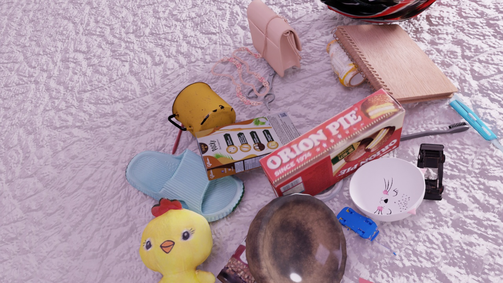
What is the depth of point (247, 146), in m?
0.67
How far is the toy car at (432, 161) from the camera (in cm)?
60.0
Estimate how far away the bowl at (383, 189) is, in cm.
59.0
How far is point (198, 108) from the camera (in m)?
0.69
